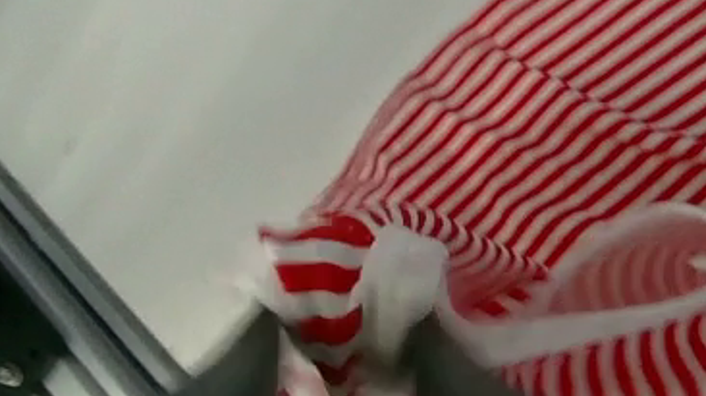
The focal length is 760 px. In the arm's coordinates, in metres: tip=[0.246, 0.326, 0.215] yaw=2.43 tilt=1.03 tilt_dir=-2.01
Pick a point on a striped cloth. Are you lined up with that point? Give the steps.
Striped cloth: at (676, 161)
Spot straight below the gripper: (524, 304)
Gap right in the picture ≈ 0.059 m
Gap up in the picture ≈ 0.059 m
Picture right, in the arm's axes = (cos(yaw), sin(yaw)) = (cos(2.43), sin(2.43)) = (-0.757, 0.653)
Picture up, in the arm's axes = (-sin(yaw), cos(yaw)) = (-0.653, -0.757)
Move = gap right × picture right + gap up × picture up = 0.059 × (-0.757, 0.653) + 0.059 × (-0.653, -0.757) = (-0.083, -0.006) m
Target = tip + move = (0.246, 0.326) + (-0.083, -0.006) = (0.163, 0.320) m
Length of the move = √((-0.083)² + (-0.006)²) = 0.083 m
Lined up (within 0.02 m)? 0.083 ≥ 0.02, so no
